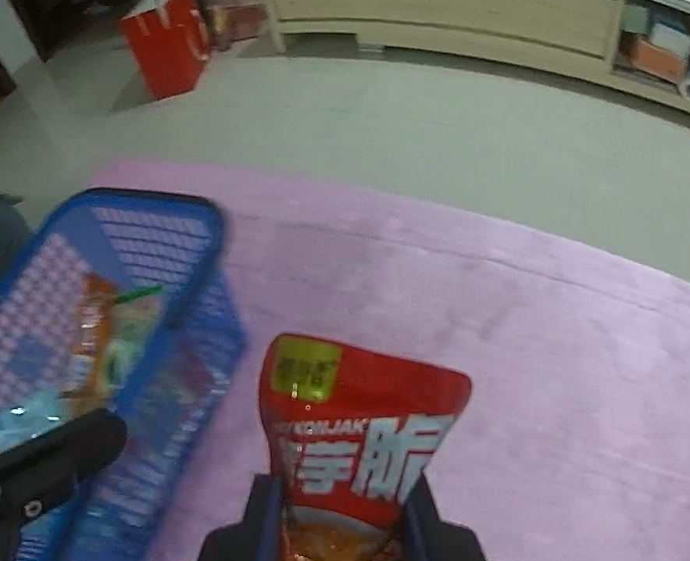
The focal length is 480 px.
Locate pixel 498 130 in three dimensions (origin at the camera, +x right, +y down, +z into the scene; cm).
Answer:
(40.0, -40.8, 117.6)

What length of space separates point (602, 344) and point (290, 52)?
1590 mm

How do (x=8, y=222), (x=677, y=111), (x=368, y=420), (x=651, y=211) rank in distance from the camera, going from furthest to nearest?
(x=677, y=111), (x=651, y=211), (x=8, y=222), (x=368, y=420)

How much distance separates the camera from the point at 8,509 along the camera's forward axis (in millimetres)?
80

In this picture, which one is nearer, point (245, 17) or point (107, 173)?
point (107, 173)

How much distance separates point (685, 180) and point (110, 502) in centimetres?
136.5

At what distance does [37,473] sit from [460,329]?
0.307m

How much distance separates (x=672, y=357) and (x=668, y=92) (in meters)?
1.274

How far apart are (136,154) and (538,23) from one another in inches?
49.71

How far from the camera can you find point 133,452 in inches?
9.35

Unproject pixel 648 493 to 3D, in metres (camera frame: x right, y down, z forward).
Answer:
(0.212, 0.136, 0.256)

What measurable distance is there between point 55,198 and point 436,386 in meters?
1.551

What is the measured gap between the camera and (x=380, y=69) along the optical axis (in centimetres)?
142.7

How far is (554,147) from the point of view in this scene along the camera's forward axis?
111.6 centimetres

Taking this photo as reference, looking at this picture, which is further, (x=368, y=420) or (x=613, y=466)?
(x=613, y=466)

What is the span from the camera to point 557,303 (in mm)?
355

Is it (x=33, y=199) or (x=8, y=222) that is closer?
(x=8, y=222)

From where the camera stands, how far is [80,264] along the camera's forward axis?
1.147 feet

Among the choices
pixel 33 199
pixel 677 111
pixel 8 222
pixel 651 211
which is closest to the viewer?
pixel 8 222

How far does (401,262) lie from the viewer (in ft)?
1.304

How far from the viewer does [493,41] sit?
1.290 meters

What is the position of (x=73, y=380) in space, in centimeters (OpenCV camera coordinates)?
(-21.7, 7.2, 33.1)

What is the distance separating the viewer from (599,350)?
1.070 feet
